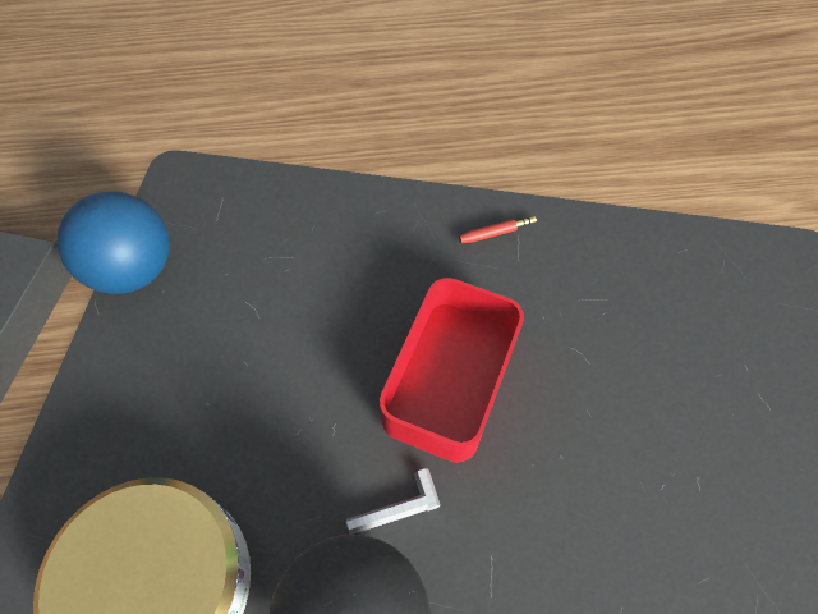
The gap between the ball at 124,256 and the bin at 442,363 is 14 cm.
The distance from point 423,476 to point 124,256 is 19 cm.
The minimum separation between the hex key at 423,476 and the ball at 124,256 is 17 cm.
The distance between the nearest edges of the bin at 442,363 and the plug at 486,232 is 4 cm.
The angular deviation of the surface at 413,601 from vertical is 36°.
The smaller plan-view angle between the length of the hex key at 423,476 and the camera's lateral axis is 18°.
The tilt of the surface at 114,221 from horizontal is 24°.
